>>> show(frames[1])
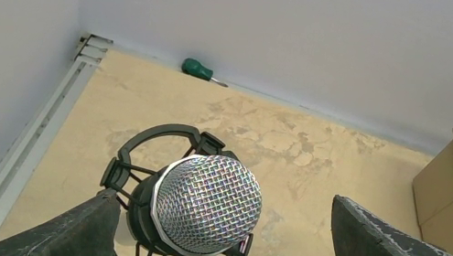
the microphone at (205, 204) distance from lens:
18.1 centimeters
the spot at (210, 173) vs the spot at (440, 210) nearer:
the spot at (210, 173)
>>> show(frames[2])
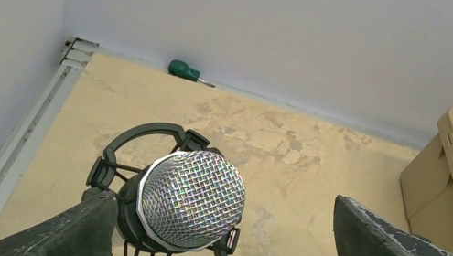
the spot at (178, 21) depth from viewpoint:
71.2 centimeters
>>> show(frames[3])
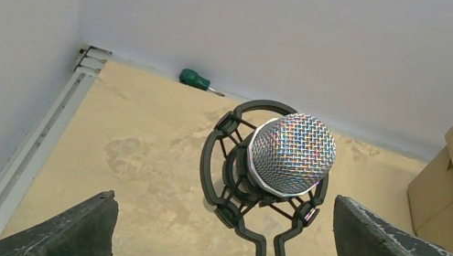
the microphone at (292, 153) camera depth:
23.6 centimeters
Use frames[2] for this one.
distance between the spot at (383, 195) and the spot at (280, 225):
22.7 centimeters
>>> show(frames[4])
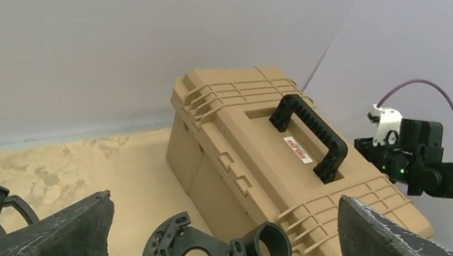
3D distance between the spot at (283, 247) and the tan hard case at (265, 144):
19.1 centimeters
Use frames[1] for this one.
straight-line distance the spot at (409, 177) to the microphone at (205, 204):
67.1 centimeters
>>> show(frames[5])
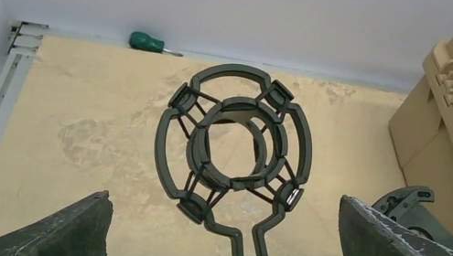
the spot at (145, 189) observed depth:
54.3 centimeters
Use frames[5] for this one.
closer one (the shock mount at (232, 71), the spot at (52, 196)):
the shock mount at (232, 71)
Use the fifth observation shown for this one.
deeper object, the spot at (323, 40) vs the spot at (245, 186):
the spot at (323, 40)
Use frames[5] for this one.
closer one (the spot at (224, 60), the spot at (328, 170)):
the spot at (328, 170)
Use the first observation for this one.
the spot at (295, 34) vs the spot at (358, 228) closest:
the spot at (358, 228)
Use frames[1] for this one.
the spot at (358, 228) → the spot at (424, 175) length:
65.7 centimeters
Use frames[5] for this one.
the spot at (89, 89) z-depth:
62.5 centimeters
